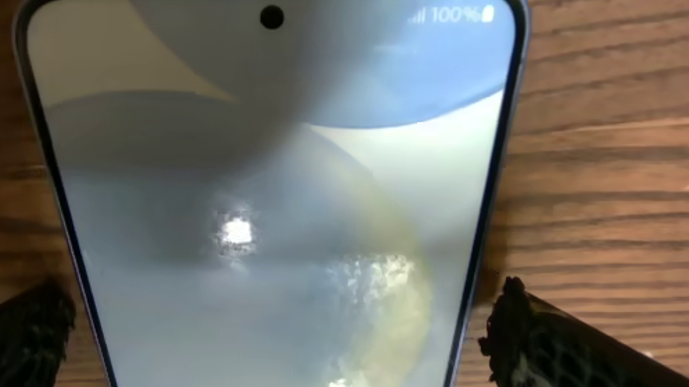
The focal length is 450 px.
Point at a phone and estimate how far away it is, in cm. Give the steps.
Location: (273, 178)
Endpoints: (54, 185), (495, 185)
Size in the image = 495 - 54 = 441 px
Physical size ≈ 7.8 cm
Depth = focal length × physical size / size in the image = 450 × 7.8 / 441 = 8.0 cm
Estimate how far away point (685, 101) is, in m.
0.08
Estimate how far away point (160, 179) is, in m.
0.08
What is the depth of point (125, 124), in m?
0.07
